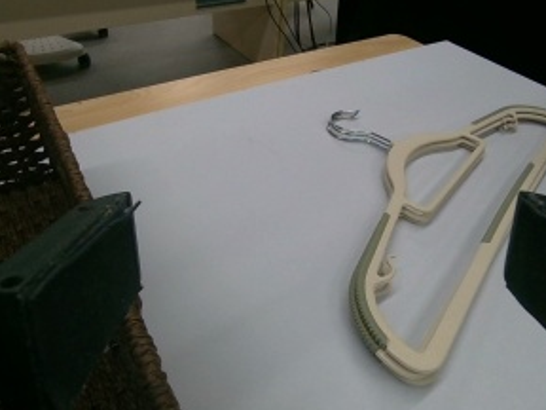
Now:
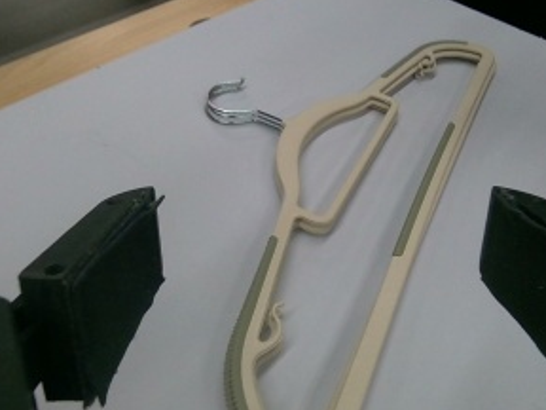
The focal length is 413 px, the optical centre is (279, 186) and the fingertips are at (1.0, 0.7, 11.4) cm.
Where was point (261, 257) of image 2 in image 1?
[376, 225]
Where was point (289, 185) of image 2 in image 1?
[397, 182]
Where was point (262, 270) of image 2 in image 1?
[378, 232]
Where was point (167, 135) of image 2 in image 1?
[298, 140]
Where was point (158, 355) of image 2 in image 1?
[296, 275]
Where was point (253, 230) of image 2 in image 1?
[367, 210]
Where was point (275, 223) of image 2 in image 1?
[387, 205]
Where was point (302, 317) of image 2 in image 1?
[406, 275]
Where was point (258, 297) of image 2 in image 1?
[376, 248]
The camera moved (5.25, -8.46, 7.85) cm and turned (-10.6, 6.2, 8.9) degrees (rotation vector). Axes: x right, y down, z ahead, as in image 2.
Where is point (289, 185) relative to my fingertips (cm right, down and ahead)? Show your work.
Match in image 1: (397, 182)
Lens distortion: small
Without the rotation = (397, 182) rotated by (10.6, -6.2, -8.9) degrees = (344, 91)
Parallax in y = 91 − 185 = -94 px
Pixels from centre = 91 − 186 = -95 px
Depth = (focal length × move down − pixels from centre × move ahead) / parallax = (413 × (-8.46) − (-95) × 7.85) / (-94) = (-3493.98 − (-745.75)) / (-94) = -2748.23 / (-94) = 29.2 cm
Right of the camera = (x − centre x) × depth / focal length = (289 − 279) × 29.2 / 413 = 0.7 cm
Down from the camera = (y − centre y) × depth / focal length = (185 − 186) × 29.2 / 413 = -0.1 cm
From the fingertips = (right, down, depth) − fingertips = (0.7, -0.1, 29.2) − (1.0, 0.7, 11.4) = (-0.3, -0.8, 17.8) cm
If I closed now, would that point be between the fingertips? no
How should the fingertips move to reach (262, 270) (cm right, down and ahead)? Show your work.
Match in image 1: (378, 232)
Lens distortion: small
Without the rotation = (378, 232) rotated by (10.6, -6.2, -8.9) degrees = (332, 143)
Parallax in y = 143 − 270 = -127 px
Pixels from centre = 143 − 186 = -43 px
Depth = (focal length × move down − pixels from centre × move ahead) / parallax = (413 × (-8.46) − (-43) × 7.85) / (-127) = (-3493.98 − (-337.55)) / (-127) = -3156.43 / (-127) = 24.9 cm
Right of the camera = (x − centre x) × depth / focal length = (262 − 279) × 24.9 / 413 = -1.0 cm
Down from the camera = (y − centre y) × depth / focal length = (270 − 186) × 24.9 / 413 = 5.1 cm
From the fingertips = (right, down, depth) − fingertips = (-1.0, 5.1, 24.9) − (1.0, 0.7, 11.4) = (-2.0, 4.4, 13.5) cm
If I closed now, would that point be between the fingertips? no
